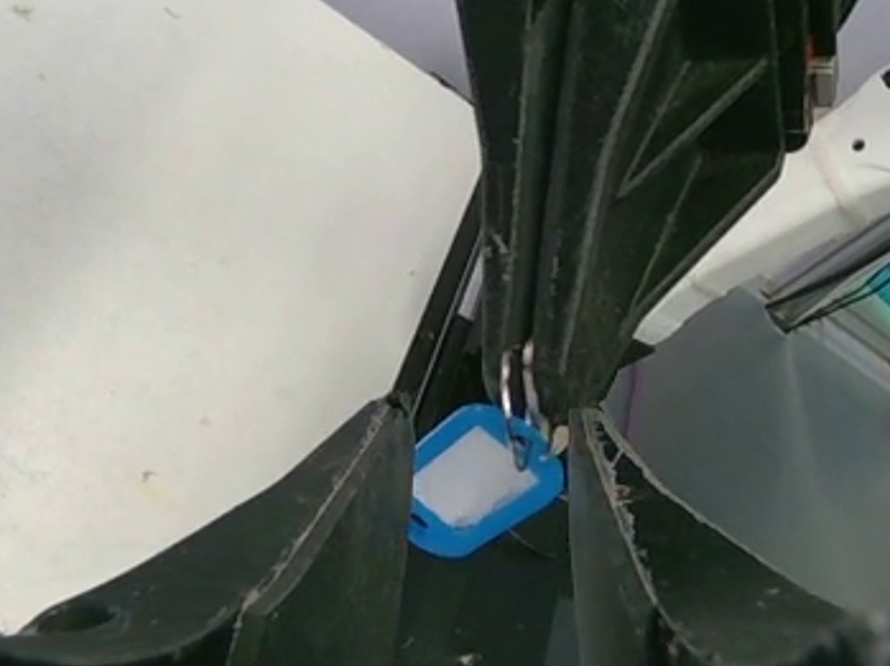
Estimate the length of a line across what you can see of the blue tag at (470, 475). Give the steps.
Real size ~ 2.1 cm
Edge pixels: (441, 427), (503, 529)
Size in pixels = sqrt((503 - 441)**2 + (529 - 427)**2) = 119 px
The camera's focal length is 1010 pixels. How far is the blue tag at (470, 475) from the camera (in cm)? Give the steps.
Distance from the camera = focal length * real size / size in pixels = 1010 * 2.1 / 119 = 17.8 cm
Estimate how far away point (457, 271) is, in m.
0.732
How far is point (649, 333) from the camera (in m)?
0.570
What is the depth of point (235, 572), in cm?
8.5
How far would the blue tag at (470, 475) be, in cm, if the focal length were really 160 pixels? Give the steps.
Distance from the camera = focal length * real size / size in pixels = 160 * 2.1 / 119 = 2.8 cm
